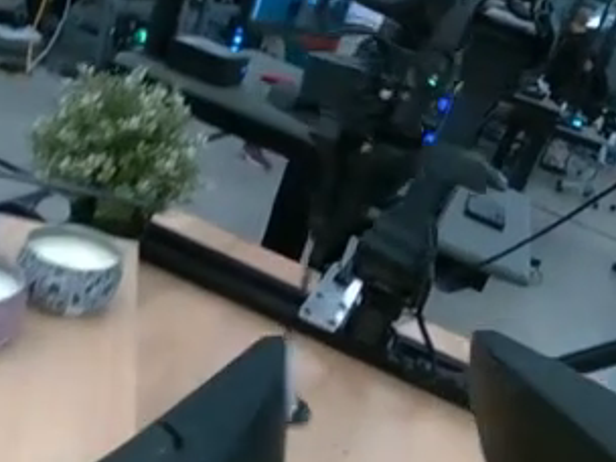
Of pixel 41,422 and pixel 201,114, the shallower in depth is pixel 41,422.
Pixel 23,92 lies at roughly 383.5 centimetres from the camera.
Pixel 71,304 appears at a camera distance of 38.6 centimetres.
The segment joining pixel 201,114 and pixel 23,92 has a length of 317.1 centimetres.
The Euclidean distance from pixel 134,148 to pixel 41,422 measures 38.9 centimetres.
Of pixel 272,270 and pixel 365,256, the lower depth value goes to pixel 365,256.
